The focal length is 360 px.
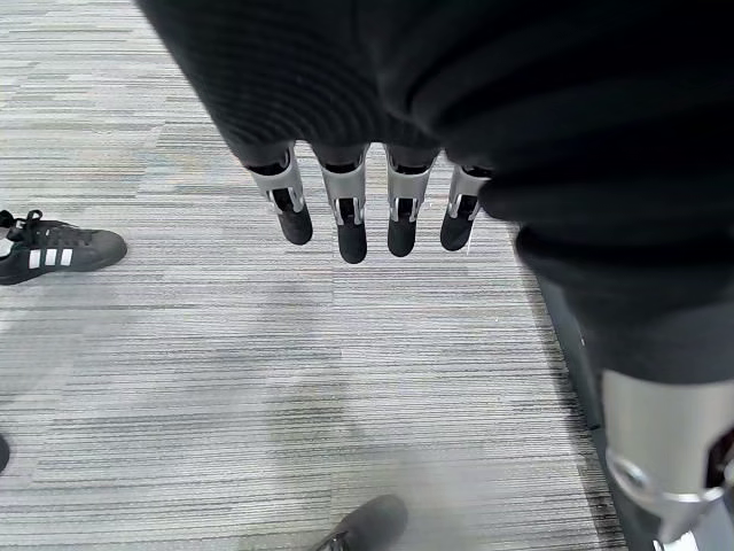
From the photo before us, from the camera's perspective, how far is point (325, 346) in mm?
627

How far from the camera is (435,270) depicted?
735 millimetres

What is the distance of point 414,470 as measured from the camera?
544 mm

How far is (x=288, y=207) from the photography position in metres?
0.142

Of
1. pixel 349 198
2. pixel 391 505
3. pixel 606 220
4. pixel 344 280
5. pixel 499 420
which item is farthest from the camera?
pixel 344 280

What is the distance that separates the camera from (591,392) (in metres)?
0.595

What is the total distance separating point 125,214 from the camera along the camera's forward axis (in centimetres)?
72.4

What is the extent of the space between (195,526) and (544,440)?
53.0cm

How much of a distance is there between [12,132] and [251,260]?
0.686m

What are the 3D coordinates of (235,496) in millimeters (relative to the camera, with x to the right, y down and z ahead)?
(-195, 280, 503)

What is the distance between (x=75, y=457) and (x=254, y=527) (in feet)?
0.914

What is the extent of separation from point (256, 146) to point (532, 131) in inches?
2.54

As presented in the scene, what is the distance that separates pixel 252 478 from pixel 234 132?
544 millimetres

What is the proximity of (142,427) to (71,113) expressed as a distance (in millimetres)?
823

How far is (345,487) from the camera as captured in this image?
523 millimetres

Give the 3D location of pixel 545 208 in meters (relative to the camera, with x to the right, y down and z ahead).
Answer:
(0.031, -0.016, 0.067)

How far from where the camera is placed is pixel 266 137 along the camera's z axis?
0.086 metres

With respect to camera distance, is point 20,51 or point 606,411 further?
point 20,51

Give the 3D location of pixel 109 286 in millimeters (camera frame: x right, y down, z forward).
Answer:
(-472, -17, 641)

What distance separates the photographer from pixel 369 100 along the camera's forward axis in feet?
0.242

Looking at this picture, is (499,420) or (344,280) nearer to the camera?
(499,420)

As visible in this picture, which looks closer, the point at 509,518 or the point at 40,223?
the point at 509,518

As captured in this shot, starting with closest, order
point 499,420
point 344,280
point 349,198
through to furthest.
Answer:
point 349,198
point 499,420
point 344,280
